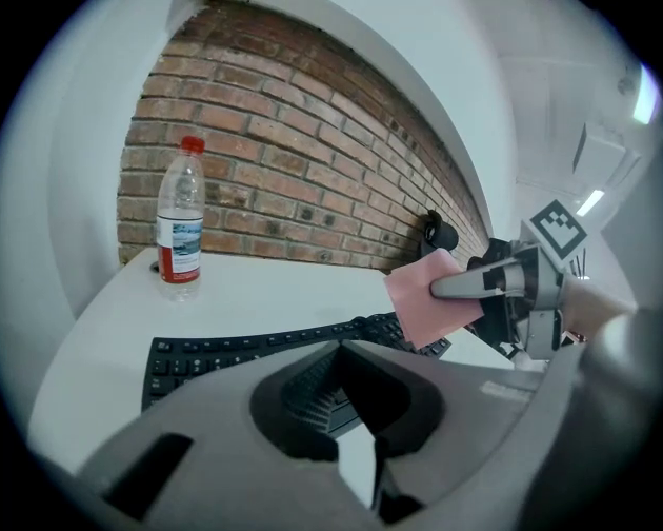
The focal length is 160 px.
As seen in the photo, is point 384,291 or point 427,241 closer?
point 384,291

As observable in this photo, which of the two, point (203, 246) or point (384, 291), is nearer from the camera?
point (203, 246)

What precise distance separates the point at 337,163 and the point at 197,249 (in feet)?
1.37

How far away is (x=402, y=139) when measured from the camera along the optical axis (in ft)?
1.58

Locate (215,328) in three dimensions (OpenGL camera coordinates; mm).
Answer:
(-156, -84, -179)

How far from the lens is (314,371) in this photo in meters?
0.07

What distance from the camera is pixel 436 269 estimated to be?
0.18 meters

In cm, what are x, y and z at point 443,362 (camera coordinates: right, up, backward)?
(5.6, -4.9, -6.2)

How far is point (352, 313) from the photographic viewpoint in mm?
319

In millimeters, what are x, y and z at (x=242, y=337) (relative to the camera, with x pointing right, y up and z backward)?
(-97, -79, -153)

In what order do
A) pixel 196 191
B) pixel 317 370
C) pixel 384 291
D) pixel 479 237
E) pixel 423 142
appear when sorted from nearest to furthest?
pixel 317 370, pixel 196 191, pixel 384 291, pixel 423 142, pixel 479 237

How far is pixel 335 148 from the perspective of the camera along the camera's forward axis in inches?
15.64

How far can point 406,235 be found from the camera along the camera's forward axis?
2.340ft

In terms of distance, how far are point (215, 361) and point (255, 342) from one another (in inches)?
1.80

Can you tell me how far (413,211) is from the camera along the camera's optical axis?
0.67 meters

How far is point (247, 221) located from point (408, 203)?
636 millimetres

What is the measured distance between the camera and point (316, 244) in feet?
1.65

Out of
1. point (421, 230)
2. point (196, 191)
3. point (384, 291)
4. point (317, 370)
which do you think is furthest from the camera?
point (421, 230)

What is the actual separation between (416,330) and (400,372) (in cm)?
14.6

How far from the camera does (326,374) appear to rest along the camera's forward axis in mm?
83

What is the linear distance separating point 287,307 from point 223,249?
25.4 centimetres

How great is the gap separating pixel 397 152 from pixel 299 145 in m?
0.38

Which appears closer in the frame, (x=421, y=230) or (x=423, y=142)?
(x=423, y=142)
